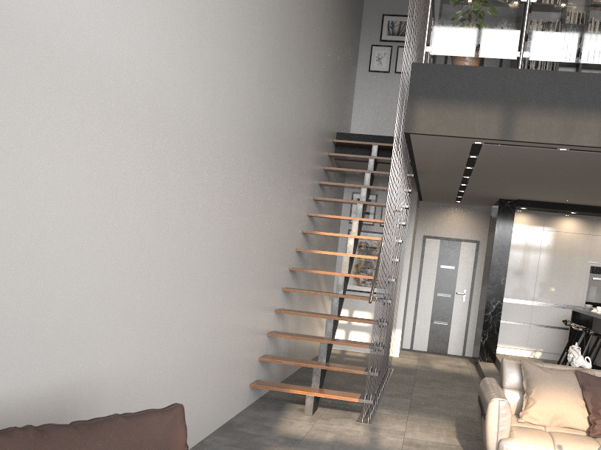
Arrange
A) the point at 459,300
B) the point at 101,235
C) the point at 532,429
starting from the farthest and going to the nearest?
the point at 459,300 > the point at 532,429 > the point at 101,235

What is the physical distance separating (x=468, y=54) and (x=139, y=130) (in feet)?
11.2

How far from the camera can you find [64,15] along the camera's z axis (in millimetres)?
2820

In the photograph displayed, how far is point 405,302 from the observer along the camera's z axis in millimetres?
10632

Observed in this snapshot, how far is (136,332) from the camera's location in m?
3.60

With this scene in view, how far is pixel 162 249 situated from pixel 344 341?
298 centimetres

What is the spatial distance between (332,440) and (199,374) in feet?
4.19

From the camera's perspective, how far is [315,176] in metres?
8.22

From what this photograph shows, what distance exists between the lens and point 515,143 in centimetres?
578

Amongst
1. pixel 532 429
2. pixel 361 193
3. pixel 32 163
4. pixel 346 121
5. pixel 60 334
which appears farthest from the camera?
pixel 346 121

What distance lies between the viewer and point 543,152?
6.02 m

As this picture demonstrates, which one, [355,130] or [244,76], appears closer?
[244,76]

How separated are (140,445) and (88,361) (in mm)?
1102

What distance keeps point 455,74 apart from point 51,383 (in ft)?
14.2

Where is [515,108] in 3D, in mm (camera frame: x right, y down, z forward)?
(1839, -985, 5663)

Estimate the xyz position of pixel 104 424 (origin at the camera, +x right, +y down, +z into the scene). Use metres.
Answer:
(-0.66, 0.66, 2.11)

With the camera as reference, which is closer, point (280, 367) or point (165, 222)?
point (165, 222)

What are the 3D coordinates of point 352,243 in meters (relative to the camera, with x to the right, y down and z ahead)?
(0.60, 0.22, 7.55)

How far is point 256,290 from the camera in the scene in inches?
234

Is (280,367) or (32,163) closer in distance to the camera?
(32,163)

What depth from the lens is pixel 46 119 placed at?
2719 millimetres

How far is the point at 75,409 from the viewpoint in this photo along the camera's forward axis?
3.01 meters

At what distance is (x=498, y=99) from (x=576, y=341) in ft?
15.6
